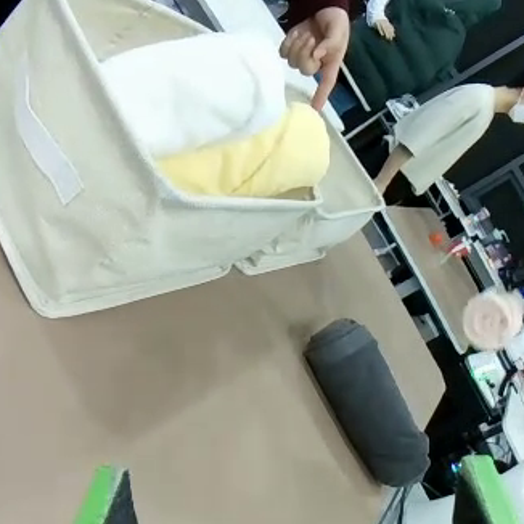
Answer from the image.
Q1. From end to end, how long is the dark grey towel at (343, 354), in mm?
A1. About 202 mm.

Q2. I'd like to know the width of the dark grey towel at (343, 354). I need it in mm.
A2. Something like 76 mm.

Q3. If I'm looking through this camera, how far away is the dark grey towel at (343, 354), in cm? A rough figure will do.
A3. Close to 64 cm.

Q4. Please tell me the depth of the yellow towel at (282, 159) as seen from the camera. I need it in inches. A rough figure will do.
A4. Estimated at 20 in.

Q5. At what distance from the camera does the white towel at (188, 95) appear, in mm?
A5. 392 mm.

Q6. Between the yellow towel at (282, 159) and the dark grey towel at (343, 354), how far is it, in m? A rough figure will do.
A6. About 0.24 m.

